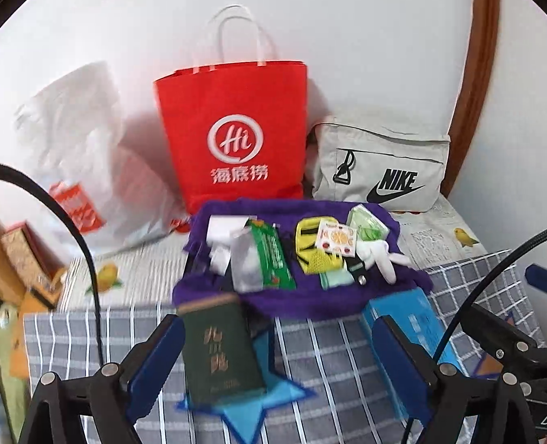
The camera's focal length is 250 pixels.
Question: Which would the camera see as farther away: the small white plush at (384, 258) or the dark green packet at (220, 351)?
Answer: The small white plush

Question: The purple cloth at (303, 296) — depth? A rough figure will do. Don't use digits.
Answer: Twelve inches

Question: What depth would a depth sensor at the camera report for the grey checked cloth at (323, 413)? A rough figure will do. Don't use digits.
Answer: Nine inches

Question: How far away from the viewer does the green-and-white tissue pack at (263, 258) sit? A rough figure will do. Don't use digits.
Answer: Fourteen inches

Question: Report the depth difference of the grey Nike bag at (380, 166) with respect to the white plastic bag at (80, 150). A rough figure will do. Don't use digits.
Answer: Seven inches

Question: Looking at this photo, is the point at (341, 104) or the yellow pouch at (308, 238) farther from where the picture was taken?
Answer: The point at (341, 104)

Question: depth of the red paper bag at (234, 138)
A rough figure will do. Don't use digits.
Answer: Fifteen inches

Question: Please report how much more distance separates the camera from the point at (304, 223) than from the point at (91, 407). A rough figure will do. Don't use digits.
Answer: Fifteen inches

